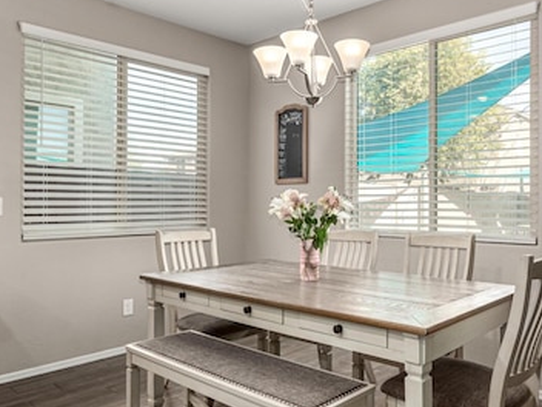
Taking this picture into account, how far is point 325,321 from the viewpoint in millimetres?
1822

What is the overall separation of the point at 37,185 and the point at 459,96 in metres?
2.91

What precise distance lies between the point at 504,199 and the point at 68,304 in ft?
10.0

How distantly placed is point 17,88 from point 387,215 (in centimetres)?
265

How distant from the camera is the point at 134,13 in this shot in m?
3.99

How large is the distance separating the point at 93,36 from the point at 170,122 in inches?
33.3

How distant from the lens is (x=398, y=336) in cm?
160

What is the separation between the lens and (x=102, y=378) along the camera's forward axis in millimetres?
3386

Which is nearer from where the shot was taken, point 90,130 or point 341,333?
point 341,333

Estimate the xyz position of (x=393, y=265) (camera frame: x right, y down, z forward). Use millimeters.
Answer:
(903, 456, 3519)

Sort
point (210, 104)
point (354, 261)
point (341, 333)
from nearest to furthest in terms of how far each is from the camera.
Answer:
1. point (341, 333)
2. point (354, 261)
3. point (210, 104)

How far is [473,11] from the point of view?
308 cm

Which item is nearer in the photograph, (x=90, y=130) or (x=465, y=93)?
(x=465, y=93)

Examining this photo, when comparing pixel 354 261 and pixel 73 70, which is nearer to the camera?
pixel 354 261

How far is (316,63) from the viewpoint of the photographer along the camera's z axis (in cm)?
249

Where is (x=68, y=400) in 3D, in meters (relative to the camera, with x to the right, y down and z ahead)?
(-1.17, 1.15, 3.04)

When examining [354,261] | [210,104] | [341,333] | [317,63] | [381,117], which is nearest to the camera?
[341,333]

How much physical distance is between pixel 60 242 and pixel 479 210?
2.87 m

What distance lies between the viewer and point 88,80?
377 centimetres

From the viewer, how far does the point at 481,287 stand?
2115 millimetres

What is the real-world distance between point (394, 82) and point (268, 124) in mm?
1383

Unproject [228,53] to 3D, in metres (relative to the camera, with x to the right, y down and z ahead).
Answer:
(-0.37, -1.38, 4.62)

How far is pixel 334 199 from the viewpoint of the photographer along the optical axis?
2424 mm
